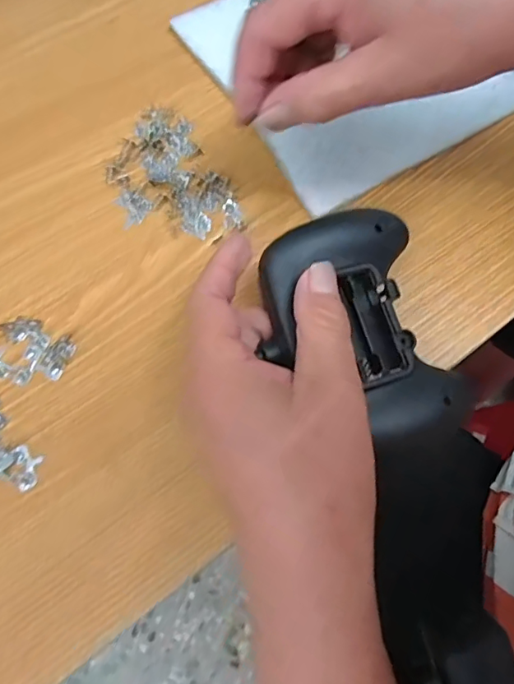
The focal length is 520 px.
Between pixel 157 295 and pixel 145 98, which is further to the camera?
pixel 145 98

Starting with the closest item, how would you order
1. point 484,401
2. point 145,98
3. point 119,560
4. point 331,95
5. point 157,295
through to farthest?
point 331,95 < point 119,560 < point 157,295 < point 145,98 < point 484,401

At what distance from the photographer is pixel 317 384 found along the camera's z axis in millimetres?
209

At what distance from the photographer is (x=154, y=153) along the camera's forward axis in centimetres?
32.0

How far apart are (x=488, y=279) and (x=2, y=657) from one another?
31.0cm

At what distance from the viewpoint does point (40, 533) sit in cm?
26.8

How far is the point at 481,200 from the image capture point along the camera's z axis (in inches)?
12.66

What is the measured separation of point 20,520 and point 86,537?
1.32 inches

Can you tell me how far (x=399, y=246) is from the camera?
270 mm

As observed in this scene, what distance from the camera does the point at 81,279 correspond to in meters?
0.302

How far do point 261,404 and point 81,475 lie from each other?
0.402 feet

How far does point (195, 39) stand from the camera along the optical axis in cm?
34.6

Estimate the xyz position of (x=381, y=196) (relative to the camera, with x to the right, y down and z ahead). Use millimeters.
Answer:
(79, -93, 316)

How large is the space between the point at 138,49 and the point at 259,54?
18.5cm

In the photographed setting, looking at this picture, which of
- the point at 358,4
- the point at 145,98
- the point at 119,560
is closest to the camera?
the point at 358,4

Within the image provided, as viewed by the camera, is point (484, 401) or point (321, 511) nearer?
point (321, 511)

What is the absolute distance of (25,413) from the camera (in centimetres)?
28.0

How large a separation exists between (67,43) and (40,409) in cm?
26.2

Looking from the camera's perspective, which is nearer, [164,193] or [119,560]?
[119,560]

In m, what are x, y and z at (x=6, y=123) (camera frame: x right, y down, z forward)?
(-0.169, -0.148, 0.337)

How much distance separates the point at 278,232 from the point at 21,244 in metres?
0.154

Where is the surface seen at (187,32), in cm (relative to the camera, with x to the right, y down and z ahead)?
(-4.9, -22.2, 34.6)

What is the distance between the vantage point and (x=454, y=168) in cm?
32.7
